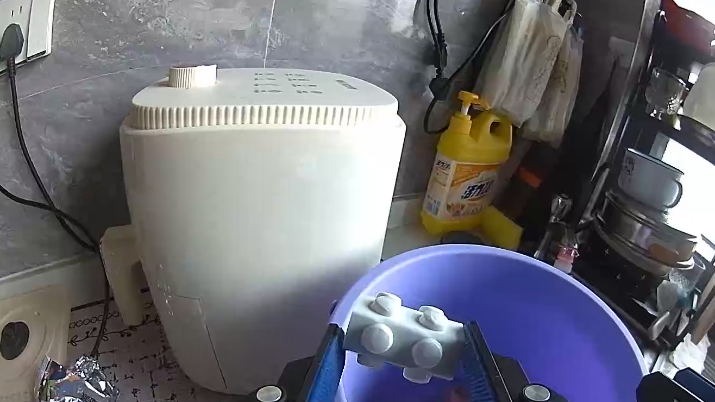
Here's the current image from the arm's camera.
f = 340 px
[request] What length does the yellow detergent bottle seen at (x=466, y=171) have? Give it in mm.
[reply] 222 millimetres
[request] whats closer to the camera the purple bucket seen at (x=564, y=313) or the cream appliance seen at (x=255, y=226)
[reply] the cream appliance
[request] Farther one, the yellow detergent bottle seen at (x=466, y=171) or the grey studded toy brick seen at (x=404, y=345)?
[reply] the yellow detergent bottle
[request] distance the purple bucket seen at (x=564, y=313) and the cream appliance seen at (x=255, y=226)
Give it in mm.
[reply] 218 millimetres
